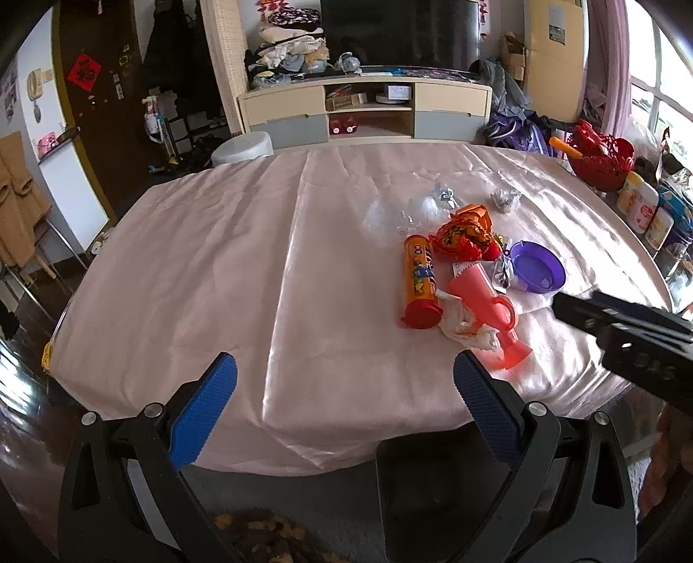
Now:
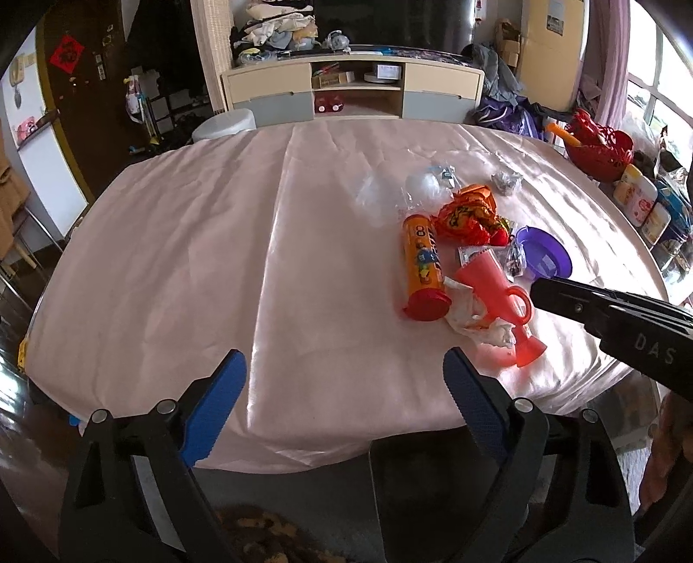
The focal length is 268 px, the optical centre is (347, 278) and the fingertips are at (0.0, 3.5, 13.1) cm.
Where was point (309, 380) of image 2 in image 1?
[317, 377]
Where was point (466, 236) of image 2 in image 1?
[459, 253]
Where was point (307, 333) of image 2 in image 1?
[318, 338]
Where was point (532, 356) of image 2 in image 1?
[517, 359]
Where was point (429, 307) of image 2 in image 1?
[423, 316]
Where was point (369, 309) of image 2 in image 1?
[372, 319]
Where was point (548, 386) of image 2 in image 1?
[538, 388]
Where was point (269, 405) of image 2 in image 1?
[282, 399]
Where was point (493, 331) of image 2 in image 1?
[480, 336]
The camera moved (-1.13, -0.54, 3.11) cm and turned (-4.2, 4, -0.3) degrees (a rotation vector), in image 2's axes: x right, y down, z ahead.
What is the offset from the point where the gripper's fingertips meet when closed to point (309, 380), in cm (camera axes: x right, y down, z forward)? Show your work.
Same point in image 1: (317, 377)
Lens distortion: small
With the camera's turn undone = (317, 377) rotated by (4.2, -4, 0.3) degrees = (298, 356)
Parallax in y = 356 − 380 = -24 px
Pixels from centre = 356 − 278 = 78 px
Depth = (focal length × move down − pixels from centre × move ahead) / parallax = (268 × (-0.54) − 78 × 3.11) / (-24) = (-144.72 − 242.58) / (-24) = -387.3 / (-24) = 16.1 cm
Right of the camera ≈ -2.5 cm
Down from the camera ≈ 6.5 cm
Offset = (right, down, depth) − fingertips = (-2.5, 6.5, 16.1) − (0.0, 3.5, 13.1) = (-2.5, 3.0, 3.0) cm
If I closed now, would that point be between the fingertips? no
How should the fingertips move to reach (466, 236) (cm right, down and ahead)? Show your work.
Same point in image 1: (459, 253)
Lens distortion: small
With the camera's turn undone = (459, 253) rotated by (4.2, -4, 0.3) degrees = (439, 234)
Parallax in x = 439 − 466 = -27 px
Pixels from centre = 439 − 347 = 92 px
Depth = (focal length × move right − pixels from centre × move ahead) / parallax = (268 × (-1.13) − 92 × 3.11) / (-27) = (-302.84 − 286.12) / (-27) = -588.96 / (-27) = 21.8 cm
Right of the camera ≈ 10.5 cm
Down from the camera ≈ -3.7 cm
Offset = (right, down, depth) − fingertips = (10.5, -3.7, 21.8) − (0.0, 3.5, 13.1) = (10.5, -7.2, 8.7) cm
If I closed now, would that point be between the fingertips? no
